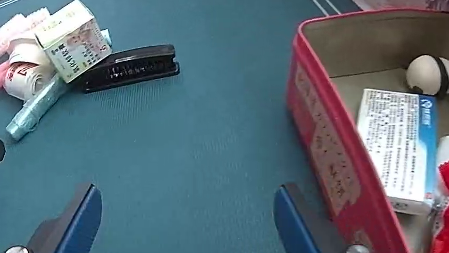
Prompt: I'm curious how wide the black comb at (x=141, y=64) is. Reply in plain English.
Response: Width-wise, the black comb at (x=141, y=64) comes in at 1.2 in.

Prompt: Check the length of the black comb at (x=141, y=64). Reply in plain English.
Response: From one end to the other, the black comb at (x=141, y=64) is roughly 3.4 in.

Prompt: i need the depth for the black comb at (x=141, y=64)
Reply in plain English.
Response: The black comb at (x=141, y=64) appears at a camera distance of 11.3 in.

